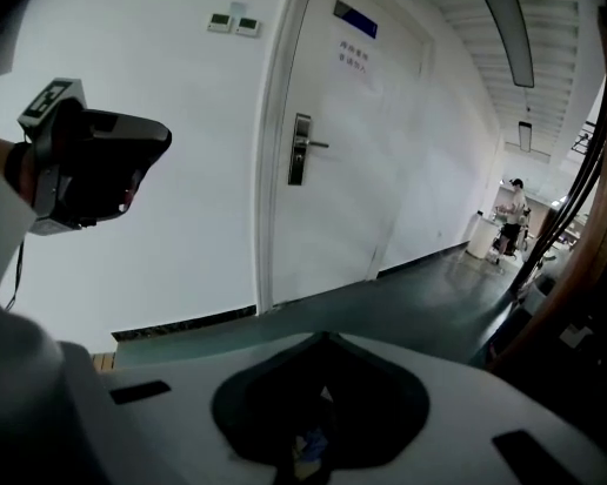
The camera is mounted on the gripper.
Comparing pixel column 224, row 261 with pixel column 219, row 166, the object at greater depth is pixel column 224, row 261.
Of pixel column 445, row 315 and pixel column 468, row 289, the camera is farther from pixel column 468, row 289.
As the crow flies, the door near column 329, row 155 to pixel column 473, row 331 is 178 centimetres.
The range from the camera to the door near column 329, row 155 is 86 centimetres.
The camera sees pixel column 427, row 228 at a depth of 163 centimetres.
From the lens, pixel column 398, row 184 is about 115 centimetres away.
